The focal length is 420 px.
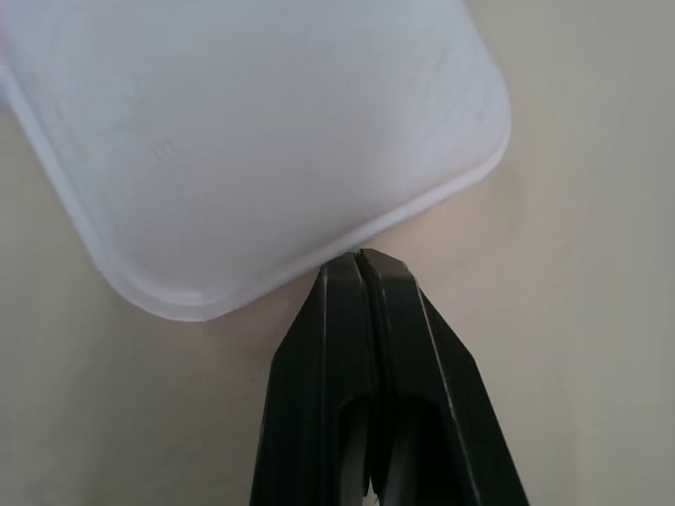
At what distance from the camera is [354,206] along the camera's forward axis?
0.093m

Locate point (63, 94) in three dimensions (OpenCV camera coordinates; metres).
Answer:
(-0.057, -0.034, 0.087)

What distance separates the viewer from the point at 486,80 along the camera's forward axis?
10.5 centimetres

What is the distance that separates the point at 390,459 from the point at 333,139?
0.212ft

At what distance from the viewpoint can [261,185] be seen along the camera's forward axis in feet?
0.293

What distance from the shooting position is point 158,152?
8.8 centimetres

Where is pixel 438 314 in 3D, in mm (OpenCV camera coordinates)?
(18, 10, 69)

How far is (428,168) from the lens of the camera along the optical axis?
98mm

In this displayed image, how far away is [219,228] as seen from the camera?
0.289 feet

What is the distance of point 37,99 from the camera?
3.45 inches

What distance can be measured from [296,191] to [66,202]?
4.9 cm

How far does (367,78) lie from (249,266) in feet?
0.166

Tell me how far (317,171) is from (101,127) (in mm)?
47

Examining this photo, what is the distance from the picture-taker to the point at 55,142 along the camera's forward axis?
0.087 metres

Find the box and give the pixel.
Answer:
[264, 138]
